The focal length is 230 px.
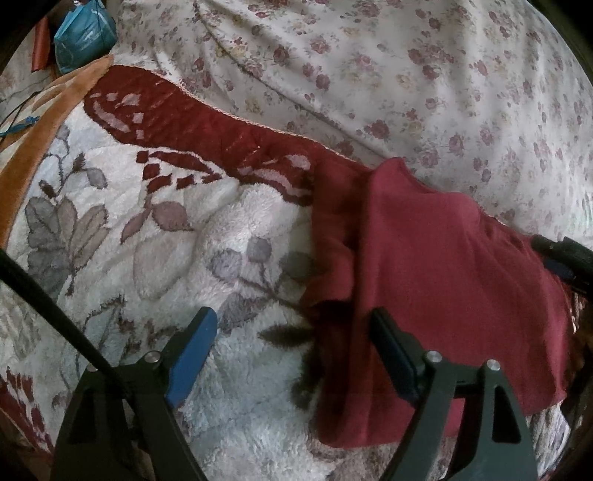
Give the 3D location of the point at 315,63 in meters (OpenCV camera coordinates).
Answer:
(0.030, -0.240, 0.224)

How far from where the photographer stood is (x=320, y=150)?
0.266 m

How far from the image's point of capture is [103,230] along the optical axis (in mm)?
163

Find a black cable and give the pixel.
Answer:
(55, 315)

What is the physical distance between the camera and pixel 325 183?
181 mm

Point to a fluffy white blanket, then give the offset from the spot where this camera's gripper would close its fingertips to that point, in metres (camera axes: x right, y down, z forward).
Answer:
[222,241], offset (-0.047, -0.039, 0.016)

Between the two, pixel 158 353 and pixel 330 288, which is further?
pixel 330 288

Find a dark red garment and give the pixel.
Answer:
(444, 278)

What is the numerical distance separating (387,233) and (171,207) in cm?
18.1

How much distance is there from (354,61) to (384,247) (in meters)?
0.257

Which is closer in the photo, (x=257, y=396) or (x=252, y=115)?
(x=257, y=396)

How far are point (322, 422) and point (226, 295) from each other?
92mm

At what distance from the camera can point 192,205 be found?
7.40 inches

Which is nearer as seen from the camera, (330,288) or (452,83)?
(330,288)

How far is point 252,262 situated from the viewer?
15.0cm

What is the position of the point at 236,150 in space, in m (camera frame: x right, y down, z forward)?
(-0.069, -0.117, 0.252)

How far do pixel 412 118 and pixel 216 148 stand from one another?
25.2cm

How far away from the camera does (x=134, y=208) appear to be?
7.35 inches

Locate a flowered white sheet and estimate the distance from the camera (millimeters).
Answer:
(407, 74), 205 millimeters

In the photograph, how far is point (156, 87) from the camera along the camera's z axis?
0.716ft

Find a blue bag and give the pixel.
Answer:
(81, 29)

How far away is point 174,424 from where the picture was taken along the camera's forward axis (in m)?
0.041
